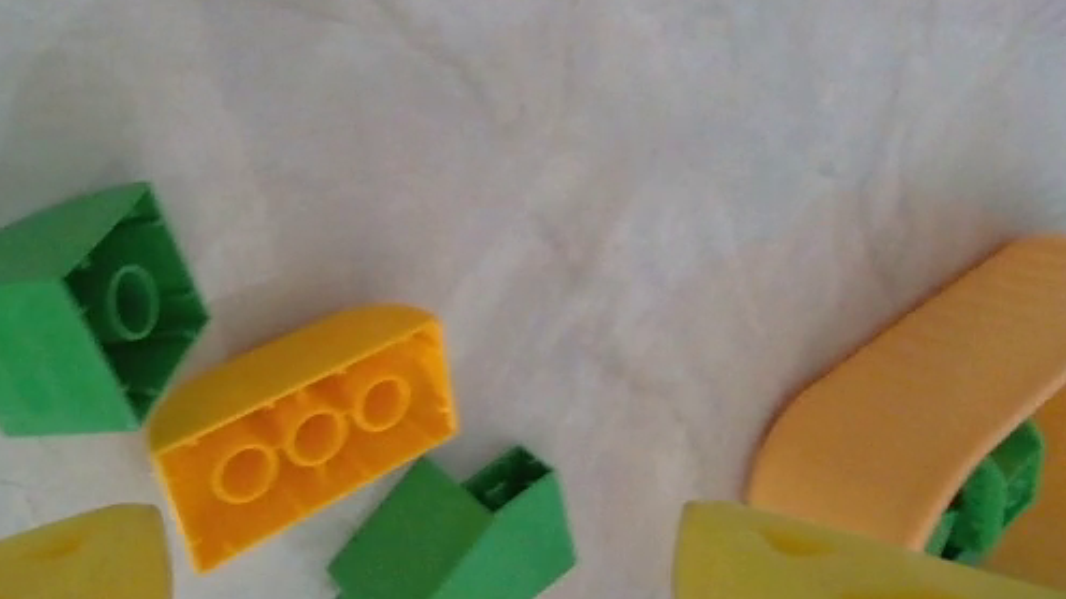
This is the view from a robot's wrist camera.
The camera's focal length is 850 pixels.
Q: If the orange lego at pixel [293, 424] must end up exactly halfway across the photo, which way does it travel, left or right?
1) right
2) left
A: 1
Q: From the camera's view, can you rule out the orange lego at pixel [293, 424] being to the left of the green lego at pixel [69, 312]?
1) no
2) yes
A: 2
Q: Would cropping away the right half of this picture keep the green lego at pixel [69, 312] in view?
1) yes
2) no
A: 1
